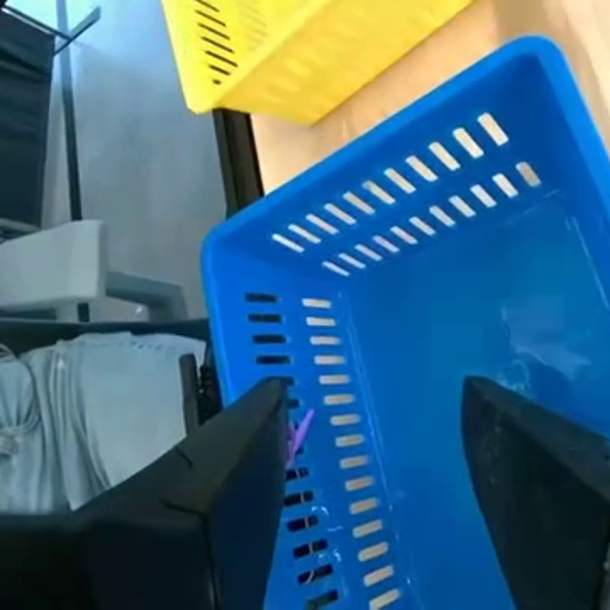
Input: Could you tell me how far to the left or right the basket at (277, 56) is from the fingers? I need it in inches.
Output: left: 1.1
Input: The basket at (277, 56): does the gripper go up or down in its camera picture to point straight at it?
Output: up
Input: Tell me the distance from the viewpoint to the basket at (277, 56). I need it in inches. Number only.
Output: 6.8
